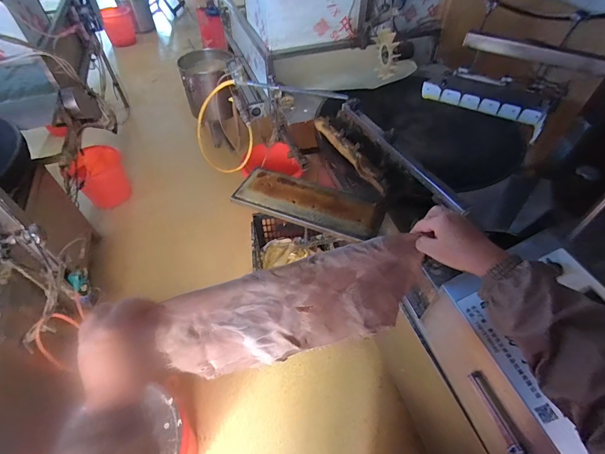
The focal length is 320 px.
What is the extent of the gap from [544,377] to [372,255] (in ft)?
0.77

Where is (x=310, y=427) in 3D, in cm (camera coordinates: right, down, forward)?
(3.2, 76.1, 122.7)

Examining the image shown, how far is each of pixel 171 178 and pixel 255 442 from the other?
1654 mm

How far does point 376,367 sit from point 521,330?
1060 mm

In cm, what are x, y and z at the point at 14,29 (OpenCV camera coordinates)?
(-121.5, -83.4, 136.2)

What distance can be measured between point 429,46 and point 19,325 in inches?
87.11

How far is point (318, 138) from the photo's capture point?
3.838 ft

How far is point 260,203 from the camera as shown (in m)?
0.92

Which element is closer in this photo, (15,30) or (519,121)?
(519,121)

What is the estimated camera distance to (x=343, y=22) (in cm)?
144.9

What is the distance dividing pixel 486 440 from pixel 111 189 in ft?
7.20

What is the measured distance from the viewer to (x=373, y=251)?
467 millimetres

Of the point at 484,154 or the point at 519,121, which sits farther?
the point at 484,154

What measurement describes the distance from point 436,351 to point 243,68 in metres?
1.85

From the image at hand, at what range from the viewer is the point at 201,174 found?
2161 mm

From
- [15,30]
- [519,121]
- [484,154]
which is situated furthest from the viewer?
[15,30]

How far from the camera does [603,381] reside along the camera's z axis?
0.30 m

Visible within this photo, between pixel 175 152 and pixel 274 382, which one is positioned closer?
pixel 274 382

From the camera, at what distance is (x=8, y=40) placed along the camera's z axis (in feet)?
4.54

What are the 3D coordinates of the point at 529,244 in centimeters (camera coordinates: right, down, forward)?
(52.8, 4.2, 75.0)

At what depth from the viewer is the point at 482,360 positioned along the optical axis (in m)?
0.68

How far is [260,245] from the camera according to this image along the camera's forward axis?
160.6 cm

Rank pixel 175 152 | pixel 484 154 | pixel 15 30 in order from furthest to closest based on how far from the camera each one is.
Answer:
1. pixel 175 152
2. pixel 15 30
3. pixel 484 154
